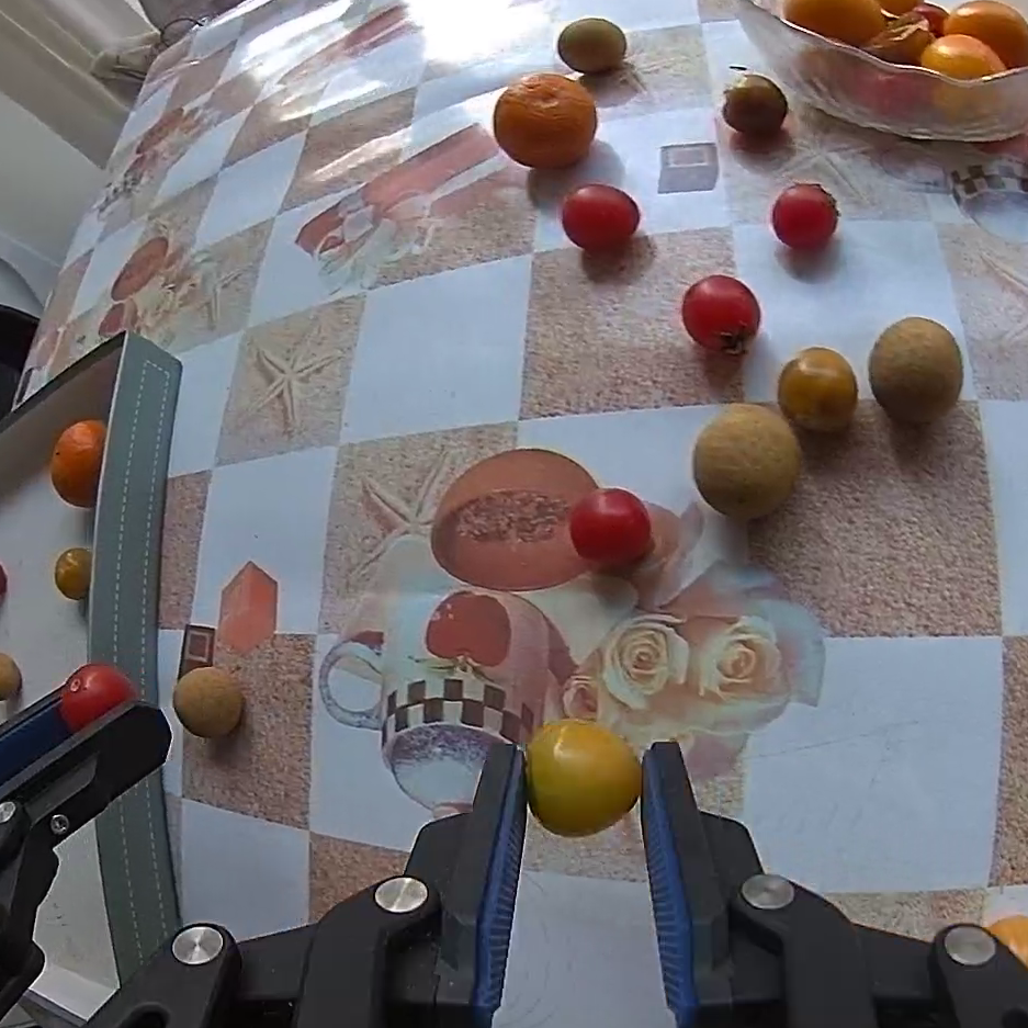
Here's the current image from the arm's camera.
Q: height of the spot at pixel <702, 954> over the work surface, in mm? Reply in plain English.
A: Its height is 94 mm.
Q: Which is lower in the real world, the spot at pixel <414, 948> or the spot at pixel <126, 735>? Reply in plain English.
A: It's the spot at pixel <126, 735>.
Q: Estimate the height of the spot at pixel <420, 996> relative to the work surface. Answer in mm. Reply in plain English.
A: It's 108 mm up.
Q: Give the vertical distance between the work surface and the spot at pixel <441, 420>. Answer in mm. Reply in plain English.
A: Its height is 0 mm.
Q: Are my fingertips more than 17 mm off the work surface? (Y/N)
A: Y
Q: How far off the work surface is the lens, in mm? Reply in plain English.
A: It's 168 mm up.
